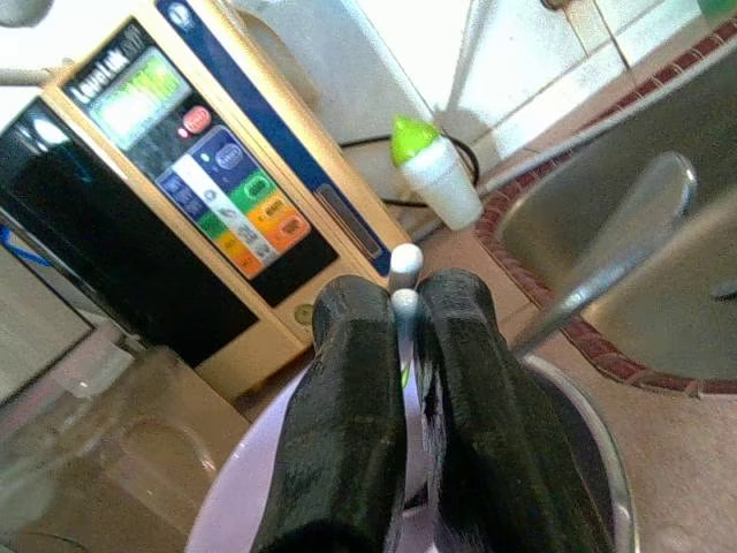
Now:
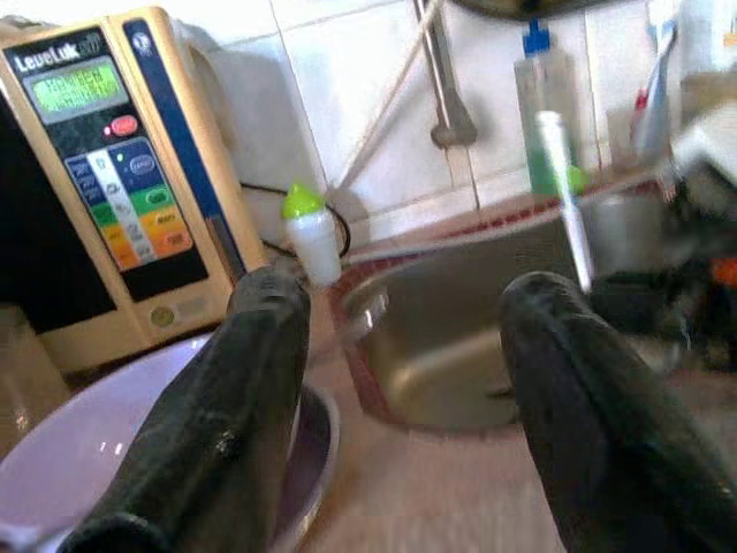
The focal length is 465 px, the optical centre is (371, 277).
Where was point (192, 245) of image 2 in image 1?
[310, 228]
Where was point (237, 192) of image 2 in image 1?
[339, 154]
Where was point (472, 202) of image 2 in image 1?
[617, 63]
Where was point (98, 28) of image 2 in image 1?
[132, 18]
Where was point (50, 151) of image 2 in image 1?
[140, 178]
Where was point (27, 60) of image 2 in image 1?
[83, 88]
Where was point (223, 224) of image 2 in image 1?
[335, 192]
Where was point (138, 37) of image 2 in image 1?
[174, 9]
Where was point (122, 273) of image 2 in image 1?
[251, 282]
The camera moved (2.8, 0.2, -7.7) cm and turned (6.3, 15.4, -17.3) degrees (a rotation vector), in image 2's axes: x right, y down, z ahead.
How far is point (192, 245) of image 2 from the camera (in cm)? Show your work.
Match in image 1: (310, 228)
Lens distortion: small
Without the rotation = (310, 228) rotated by (-6.3, -15.4, 17.3) degrees = (189, 241)
Parallax in y = 241 - 245 = -4 px, too small to triangulate
Depth ≈ 41.8 cm
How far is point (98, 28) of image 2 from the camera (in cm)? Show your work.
Match in image 1: (132, 18)
Lens distortion: small
Without the rotation = (132, 18) rotated by (-6.3, -15.4, 17.3) degrees = (69, -38)
Parallax in y = -38 - 28 = -66 px
Pixels from centre = -38 - 277 = -315 px
Depth = (focal length × move down - pixels from centre × move ahead) / parallax = (465 × 0.2 - (-315) × (-7.7)) / (-66) = (93 - 2425.5) / (-66) = -2332.5 / (-66) = 35.3 cm
